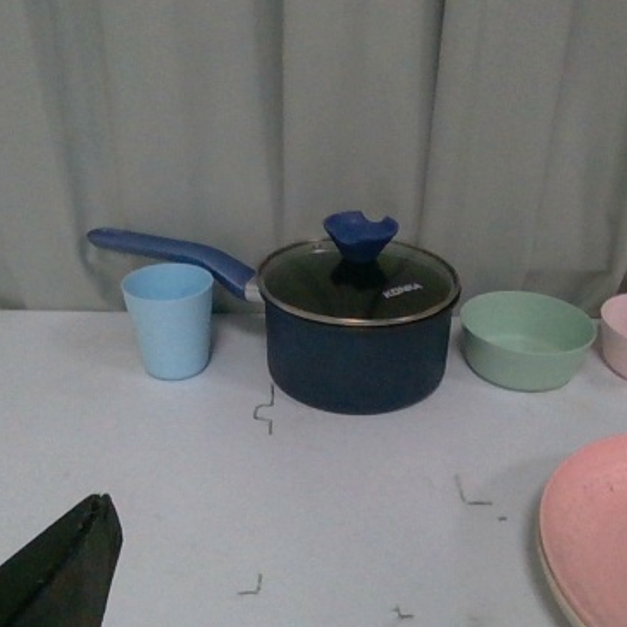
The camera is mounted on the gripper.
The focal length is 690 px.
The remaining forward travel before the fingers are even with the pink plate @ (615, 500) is 27.3 cm.
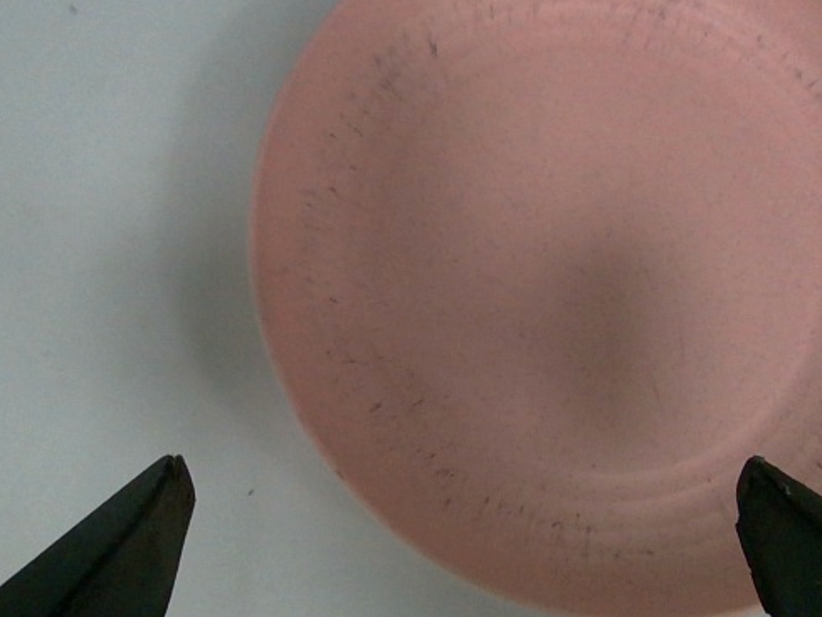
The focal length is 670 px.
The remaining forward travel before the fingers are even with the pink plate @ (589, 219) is 13.4 cm.
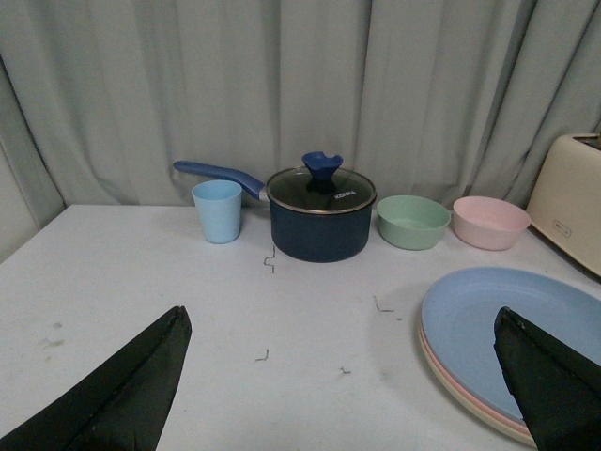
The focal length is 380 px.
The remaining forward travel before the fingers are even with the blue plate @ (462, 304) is 27.8 cm.
